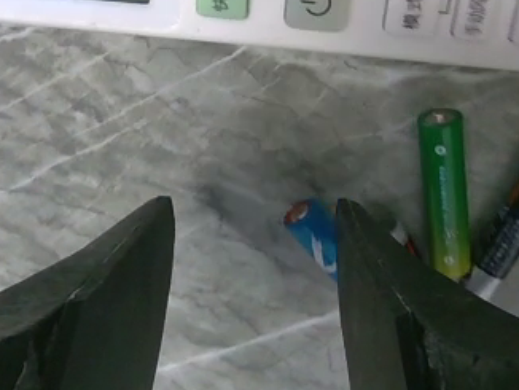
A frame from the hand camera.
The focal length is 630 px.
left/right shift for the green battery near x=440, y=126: right by 43 mm
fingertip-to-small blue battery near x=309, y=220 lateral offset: right by 14 mm
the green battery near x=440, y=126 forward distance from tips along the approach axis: 11 mm
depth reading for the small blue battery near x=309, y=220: 156 mm
